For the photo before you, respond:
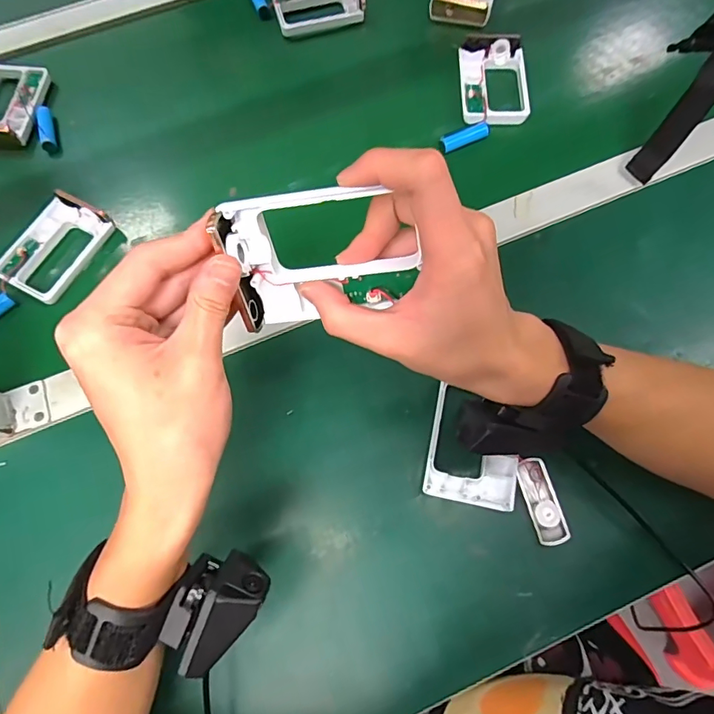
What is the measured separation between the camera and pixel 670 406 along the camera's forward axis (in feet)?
0.868

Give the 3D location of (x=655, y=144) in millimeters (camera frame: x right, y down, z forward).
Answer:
(260, -185, 410)

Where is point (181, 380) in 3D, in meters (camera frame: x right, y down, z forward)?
(-0.075, 0.010, 0.200)

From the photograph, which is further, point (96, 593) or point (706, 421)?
point (706, 421)

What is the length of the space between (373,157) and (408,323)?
7.4 cm

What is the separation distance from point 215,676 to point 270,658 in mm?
38

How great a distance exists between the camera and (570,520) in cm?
34.9

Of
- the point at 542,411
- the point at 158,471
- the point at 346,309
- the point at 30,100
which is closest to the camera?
the point at 158,471

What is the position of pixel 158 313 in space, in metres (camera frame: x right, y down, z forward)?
(-0.093, -0.020, 0.221)

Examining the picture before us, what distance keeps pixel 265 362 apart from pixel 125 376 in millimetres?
187

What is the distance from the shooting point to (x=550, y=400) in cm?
25.9

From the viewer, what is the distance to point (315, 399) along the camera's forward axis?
1.266ft

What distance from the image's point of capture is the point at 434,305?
0.692ft

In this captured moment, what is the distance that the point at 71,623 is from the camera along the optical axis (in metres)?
0.210

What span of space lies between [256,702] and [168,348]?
269mm

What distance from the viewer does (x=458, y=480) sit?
0.357 meters

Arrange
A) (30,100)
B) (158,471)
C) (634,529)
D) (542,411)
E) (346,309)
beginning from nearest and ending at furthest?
(158,471) → (346,309) → (542,411) → (634,529) → (30,100)

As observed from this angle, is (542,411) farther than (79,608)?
Yes

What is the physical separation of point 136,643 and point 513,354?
23.0 cm

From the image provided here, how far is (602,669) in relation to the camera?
37.4 centimetres

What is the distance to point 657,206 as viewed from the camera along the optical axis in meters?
0.472

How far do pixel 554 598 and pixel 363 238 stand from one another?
0.291 meters

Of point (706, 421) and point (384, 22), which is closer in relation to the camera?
point (706, 421)
